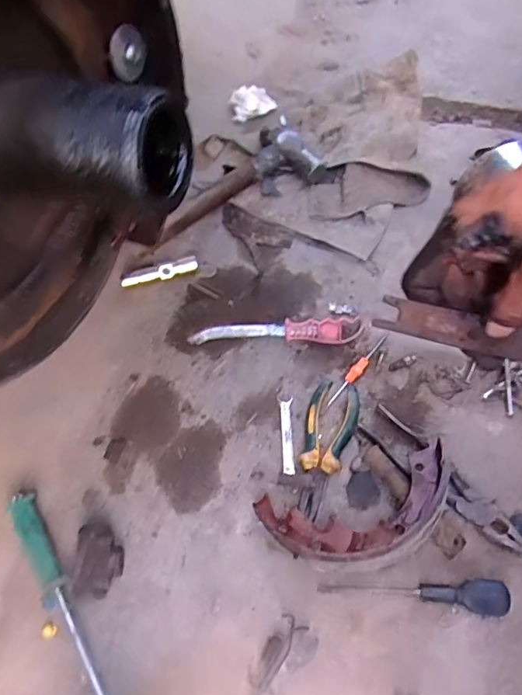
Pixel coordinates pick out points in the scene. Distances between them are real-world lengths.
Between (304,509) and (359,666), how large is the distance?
14.6 centimetres

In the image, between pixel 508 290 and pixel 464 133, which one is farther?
pixel 464 133

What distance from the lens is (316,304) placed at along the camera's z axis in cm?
64.5

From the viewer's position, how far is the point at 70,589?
0.483 meters

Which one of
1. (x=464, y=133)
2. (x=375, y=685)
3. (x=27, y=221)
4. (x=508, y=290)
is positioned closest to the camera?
(x=27, y=221)

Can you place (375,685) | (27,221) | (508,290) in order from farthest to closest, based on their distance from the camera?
(375,685) > (508,290) > (27,221)

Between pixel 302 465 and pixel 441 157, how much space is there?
53.6 cm

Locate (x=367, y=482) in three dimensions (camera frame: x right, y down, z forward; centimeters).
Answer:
(11.6, 14.7, 53.8)

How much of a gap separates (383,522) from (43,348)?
38.2 centimetres

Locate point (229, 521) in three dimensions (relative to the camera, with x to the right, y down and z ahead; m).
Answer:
(-0.033, 0.183, 0.521)

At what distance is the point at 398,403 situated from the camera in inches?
22.82

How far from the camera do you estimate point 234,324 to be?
2.026 ft

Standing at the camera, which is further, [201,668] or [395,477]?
[395,477]

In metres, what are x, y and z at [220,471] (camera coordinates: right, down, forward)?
(-0.044, 0.137, 0.548)

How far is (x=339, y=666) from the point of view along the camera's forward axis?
0.450 metres

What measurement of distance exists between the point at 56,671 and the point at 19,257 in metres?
0.414

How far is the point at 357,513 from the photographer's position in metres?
0.520

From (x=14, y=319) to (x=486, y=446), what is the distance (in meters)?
0.494

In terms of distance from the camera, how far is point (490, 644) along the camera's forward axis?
0.454m

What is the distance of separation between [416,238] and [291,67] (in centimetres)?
52.1

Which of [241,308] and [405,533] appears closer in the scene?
[405,533]

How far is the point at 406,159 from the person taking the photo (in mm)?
731

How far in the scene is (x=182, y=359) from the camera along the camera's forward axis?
2.031 ft
